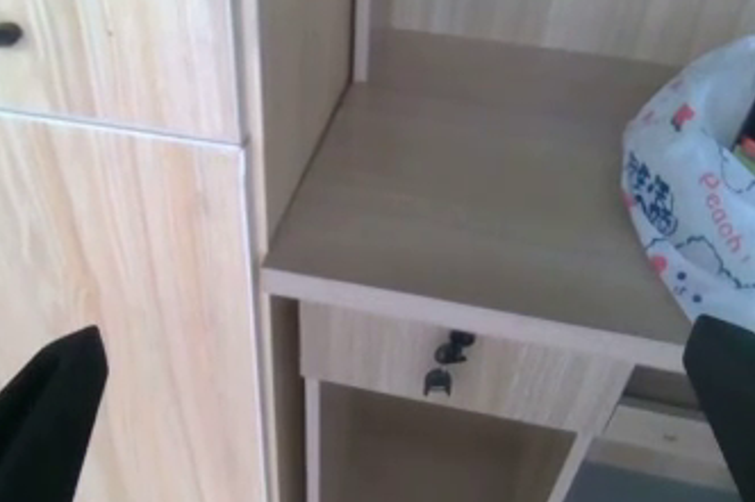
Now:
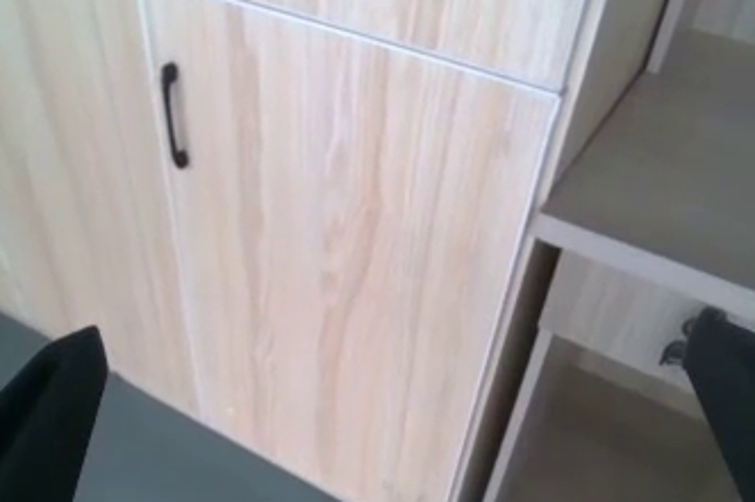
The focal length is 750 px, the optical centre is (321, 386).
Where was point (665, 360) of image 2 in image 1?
[429, 387]
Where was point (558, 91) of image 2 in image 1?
[239, 143]
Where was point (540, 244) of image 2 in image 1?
[275, 298]
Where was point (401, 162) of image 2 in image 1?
[102, 238]
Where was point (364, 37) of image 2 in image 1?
[15, 113]
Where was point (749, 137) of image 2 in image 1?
[462, 137]
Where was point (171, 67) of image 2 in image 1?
out of view
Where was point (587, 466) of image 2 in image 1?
[406, 472]
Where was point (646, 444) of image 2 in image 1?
[457, 434]
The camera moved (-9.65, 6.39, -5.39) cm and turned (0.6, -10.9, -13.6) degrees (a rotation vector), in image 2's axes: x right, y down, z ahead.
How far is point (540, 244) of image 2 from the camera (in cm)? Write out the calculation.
Match in image 1: (275, 298)
Lens distortion: small
Corrected for the turn = (275, 298) rotated by (-0.6, 10.9, 13.6) degrees = (438, 314)
Disparity in x = 438 - 540 = -102 px
Pixels from centre = 438 - 321 = 117 px
Depth = (focal length × move right - pixels from centre × move ahead) / disparity = (750 × (-9.65) - 117 × (-5.39)) / (-102) = (-7237.5 - (-630.63)) / (-102) = -6606.87 / (-102) = 64.8 cm
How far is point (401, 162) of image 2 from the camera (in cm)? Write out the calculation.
Match in image 1: (102, 238)
Lens distortion: small
Corrected for the turn = (102, 238) rotated by (-0.6, 10.9, 13.6) degrees = (288, 221)
Disparity in x = 288 - 401 = -113 px
Pixels from centre = 288 - 321 = -33 px
Depth = (focal length × move right - pixels from centre × move ahead) / disparity = (750 × (-9.65) - (-33) × (-5.39)) / (-113) = (-7237.5 - 177.87) / (-113) = -7415.37 / (-113) = 65.6 cm
